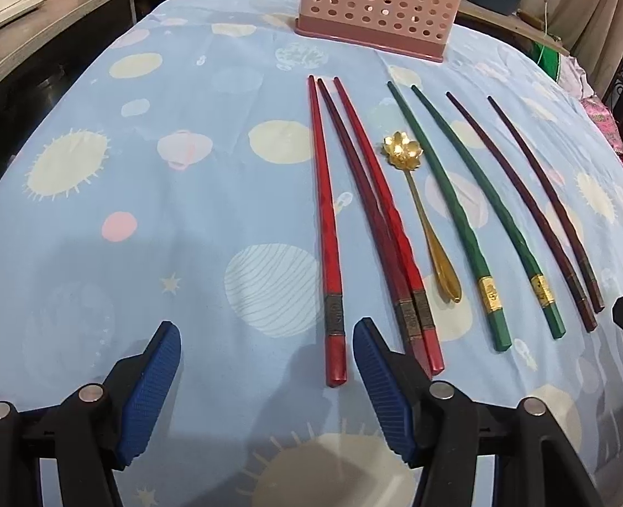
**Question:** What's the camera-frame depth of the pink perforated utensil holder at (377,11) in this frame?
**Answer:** 0.301 m.

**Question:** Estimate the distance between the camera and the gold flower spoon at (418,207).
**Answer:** 0.194 m.

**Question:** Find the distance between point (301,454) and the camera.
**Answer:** 0.113 m.

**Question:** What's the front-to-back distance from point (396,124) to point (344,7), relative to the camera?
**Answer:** 0.060 m.

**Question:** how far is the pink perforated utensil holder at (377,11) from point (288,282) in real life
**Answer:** 0.325 m.

